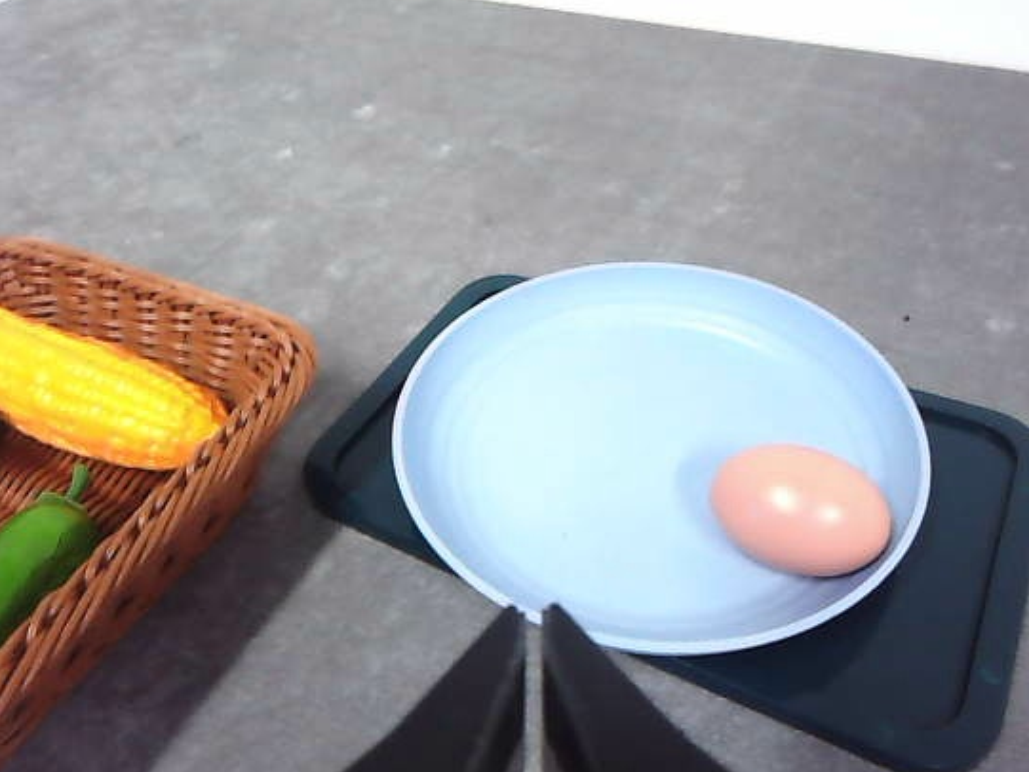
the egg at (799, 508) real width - 4.2 centimetres
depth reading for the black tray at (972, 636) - 28.9 centimetres
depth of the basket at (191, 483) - 28.0 centimetres
